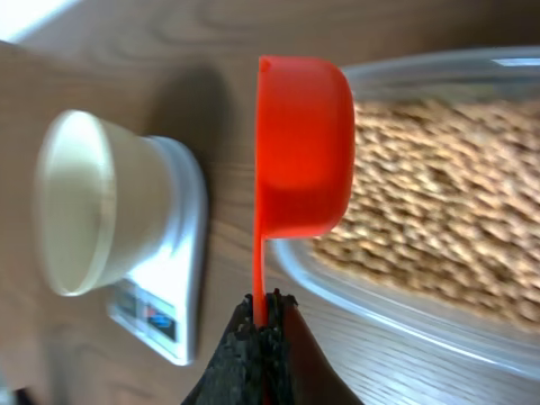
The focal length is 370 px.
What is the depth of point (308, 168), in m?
0.096
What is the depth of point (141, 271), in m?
0.397
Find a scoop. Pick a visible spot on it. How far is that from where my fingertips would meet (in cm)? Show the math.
Where the fingertips would meet: pixel (254, 334), depth ~ 9.5 cm
Scoop: pixel (305, 102), depth ~ 9.8 cm
Ahead = object depth - fingertip depth = 9.8 - 9.5 = 0.3 cm
Right of the fingertips ~ 1.4 cm
Down from the fingertips ~ -6.1 cm
Straight-line distance = sqrt(ahead**2 + right**2 + down**2) = sqrt(0.3**2 + 1.4**2 + (-6.1)**2) = 6.3 cm
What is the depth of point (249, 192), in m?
0.320
